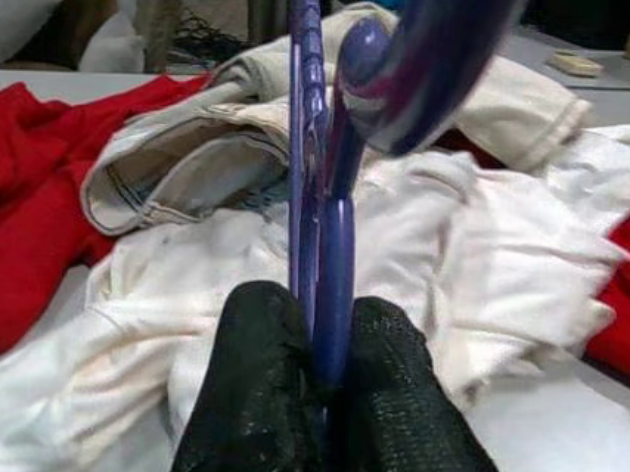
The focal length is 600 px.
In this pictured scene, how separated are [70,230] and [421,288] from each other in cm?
21.2

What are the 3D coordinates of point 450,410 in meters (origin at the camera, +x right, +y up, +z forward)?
(0.015, -0.019, 0.067)

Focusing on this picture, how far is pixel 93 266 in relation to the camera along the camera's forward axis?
1.135 feet

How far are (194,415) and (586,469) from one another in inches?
9.95

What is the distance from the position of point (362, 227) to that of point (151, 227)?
0.452ft

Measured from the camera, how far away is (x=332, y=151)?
0.076m

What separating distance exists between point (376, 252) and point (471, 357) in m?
0.066

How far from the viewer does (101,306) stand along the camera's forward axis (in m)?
0.262

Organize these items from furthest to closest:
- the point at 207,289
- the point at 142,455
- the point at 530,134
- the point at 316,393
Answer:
1. the point at 530,134
2. the point at 207,289
3. the point at 142,455
4. the point at 316,393

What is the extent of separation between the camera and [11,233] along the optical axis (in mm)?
338

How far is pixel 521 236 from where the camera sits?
13.62 inches

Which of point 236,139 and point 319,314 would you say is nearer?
point 319,314

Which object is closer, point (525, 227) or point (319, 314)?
point (319, 314)

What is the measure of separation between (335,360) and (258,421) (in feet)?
0.060

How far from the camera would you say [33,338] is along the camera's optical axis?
0.292m

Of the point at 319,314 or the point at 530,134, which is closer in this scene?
the point at 319,314

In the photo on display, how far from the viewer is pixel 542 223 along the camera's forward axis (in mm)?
364

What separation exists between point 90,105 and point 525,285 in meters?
0.424

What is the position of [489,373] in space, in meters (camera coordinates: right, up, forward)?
(0.082, -0.066, 0.287)

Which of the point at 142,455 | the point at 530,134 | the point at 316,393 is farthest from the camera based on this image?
the point at 530,134

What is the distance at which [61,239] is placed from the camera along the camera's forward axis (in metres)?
0.348

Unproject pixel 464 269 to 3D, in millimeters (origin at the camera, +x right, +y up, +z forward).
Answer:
(76, -18, 314)

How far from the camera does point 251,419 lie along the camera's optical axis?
5.9 cm
